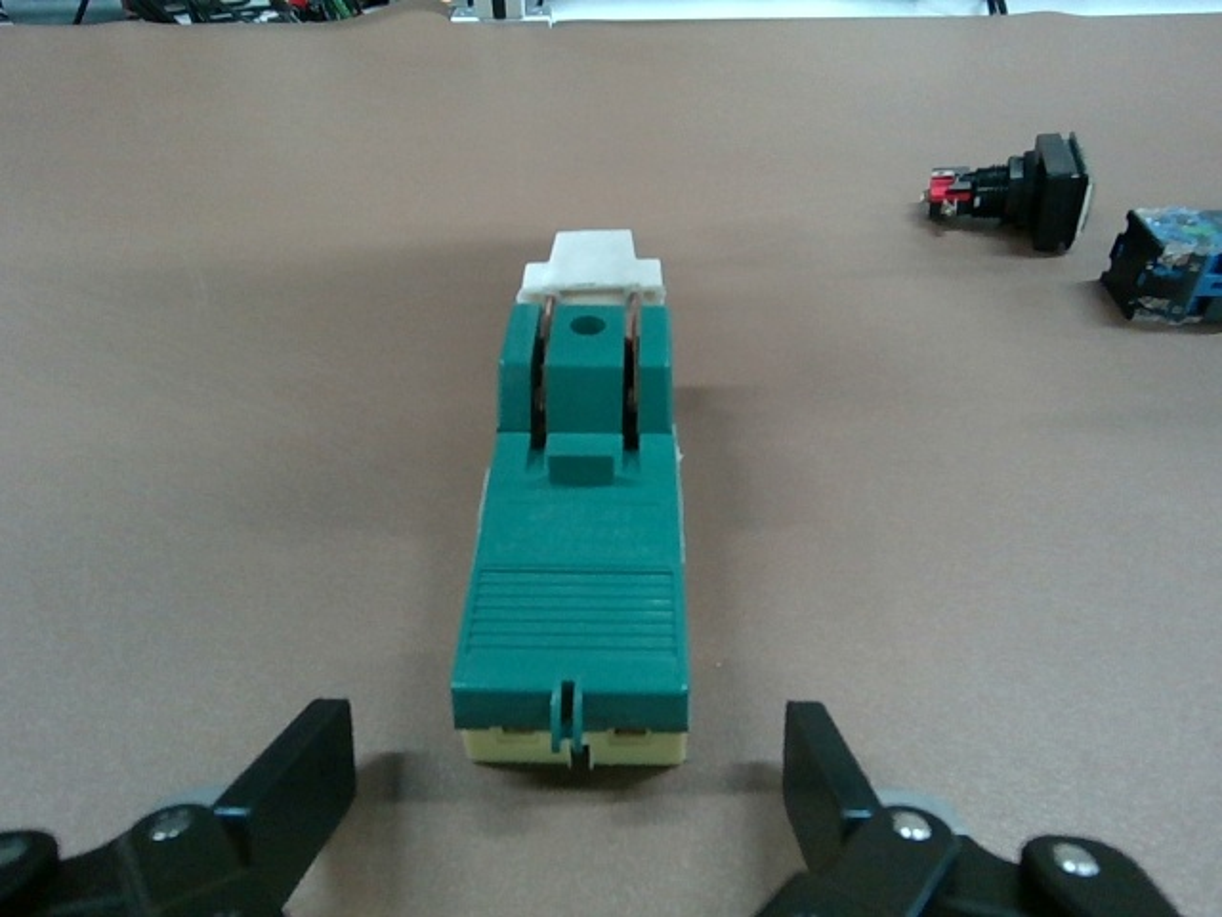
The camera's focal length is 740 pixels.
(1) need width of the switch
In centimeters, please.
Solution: Around 4.3 cm
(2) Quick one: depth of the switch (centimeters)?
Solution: Around 14.9 cm
